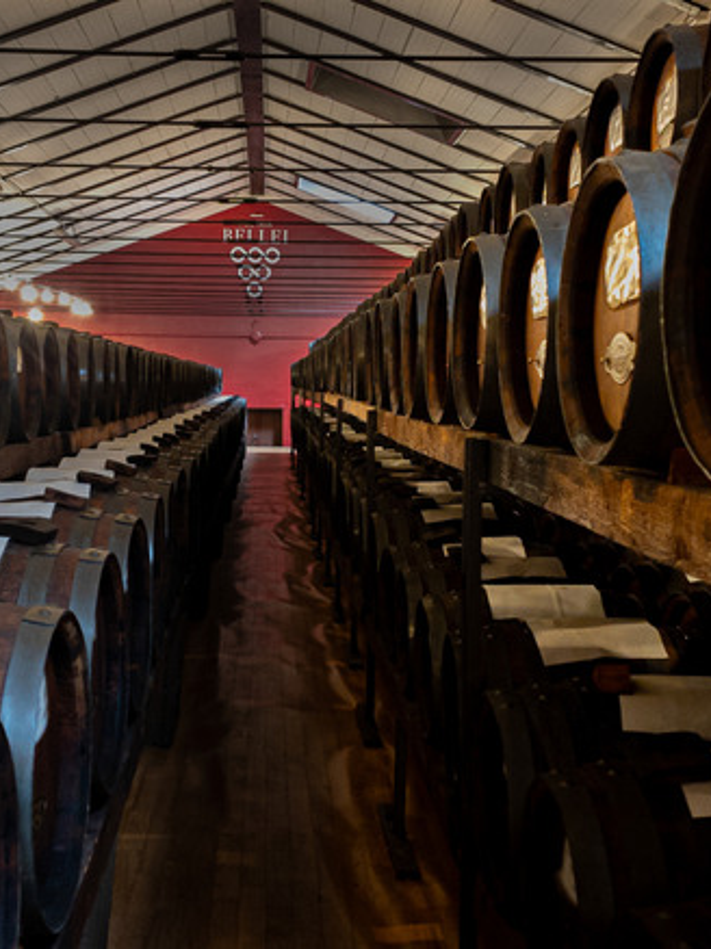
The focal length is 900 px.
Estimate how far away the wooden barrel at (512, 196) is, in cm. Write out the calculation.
Edge pixels: (535, 150), (491, 231)
Physical size ≈ 32.6 cm
Size in pixels = √((535 − 491)² + (231 − 150)²) = 92 px
Depth = focal length × physical size ÷ size in pixels = 900 × 32.6 ÷ 92 = 318.9 cm
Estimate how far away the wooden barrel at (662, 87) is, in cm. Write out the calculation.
Edge pixels: (670, 25), (659, 149)
Physical size ≈ 31.4 cm
Size in pixels = √((670 − 659)² + (149 − 25)²) = 124 px
Depth = focal length × physical size ÷ size in pixels = 900 × 31.4 ÷ 124 = 227.9 cm
